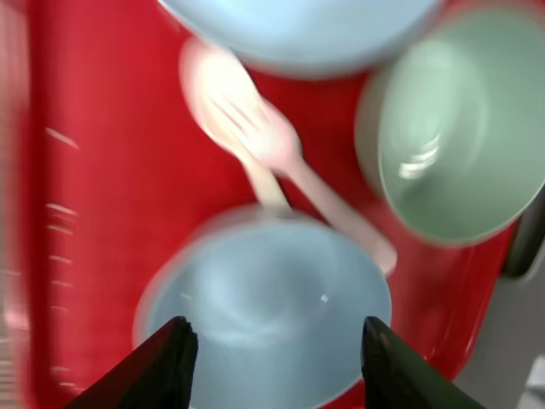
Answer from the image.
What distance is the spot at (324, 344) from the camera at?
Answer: 216 mm
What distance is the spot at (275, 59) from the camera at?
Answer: 184 mm
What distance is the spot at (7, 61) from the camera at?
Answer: 161 mm
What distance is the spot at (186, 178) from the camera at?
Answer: 194 mm
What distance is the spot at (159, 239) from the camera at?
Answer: 199 mm
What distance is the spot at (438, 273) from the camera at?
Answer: 261 mm
